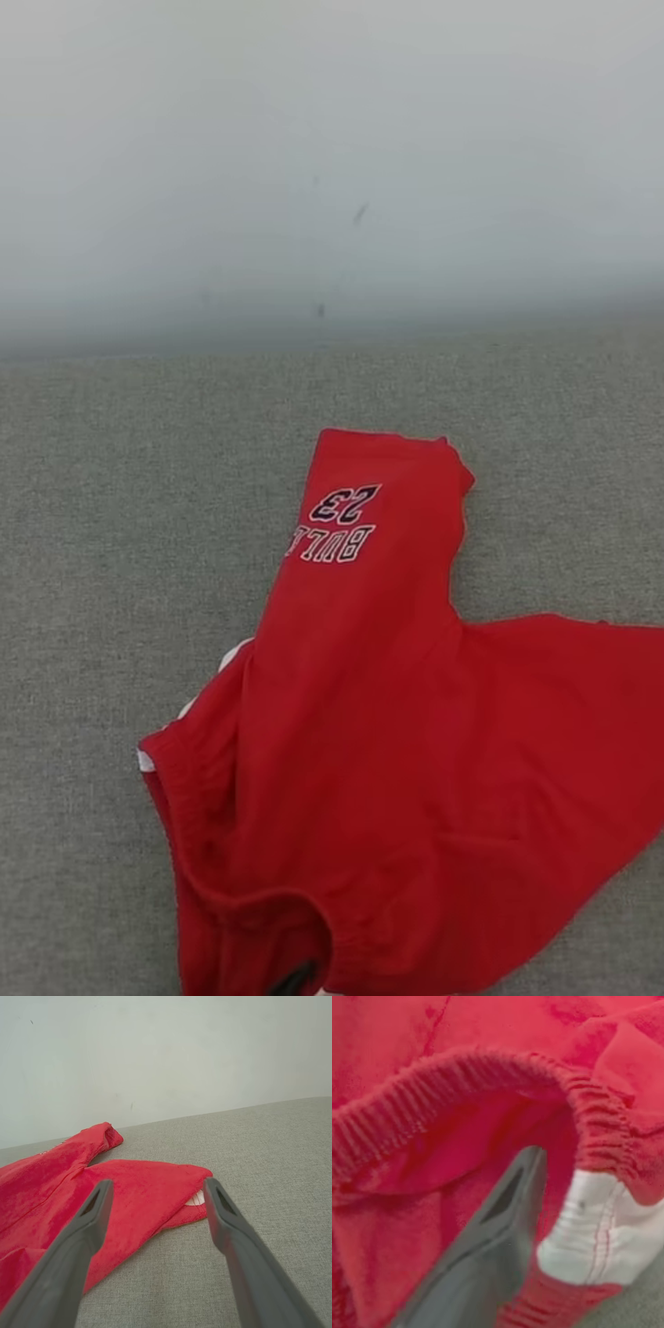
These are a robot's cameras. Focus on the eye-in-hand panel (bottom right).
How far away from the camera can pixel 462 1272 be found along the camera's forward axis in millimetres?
79

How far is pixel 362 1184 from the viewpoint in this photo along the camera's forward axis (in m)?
0.139

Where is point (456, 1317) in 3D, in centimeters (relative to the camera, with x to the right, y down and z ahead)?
(-0.6, 2.3, 7.4)

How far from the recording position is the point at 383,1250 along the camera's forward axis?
139 mm

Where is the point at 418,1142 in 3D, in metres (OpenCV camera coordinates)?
(-0.020, -0.005, 0.137)

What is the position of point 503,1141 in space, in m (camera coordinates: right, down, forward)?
(0.002, -0.006, 0.144)

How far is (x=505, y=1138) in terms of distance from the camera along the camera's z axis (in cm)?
14.3

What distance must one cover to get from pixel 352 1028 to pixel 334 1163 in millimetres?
50

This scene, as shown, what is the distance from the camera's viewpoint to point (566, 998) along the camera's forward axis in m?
0.192

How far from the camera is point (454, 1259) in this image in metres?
0.082

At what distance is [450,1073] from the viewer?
119 millimetres

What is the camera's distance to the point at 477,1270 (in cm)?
8.0

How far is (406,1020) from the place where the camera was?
172 mm
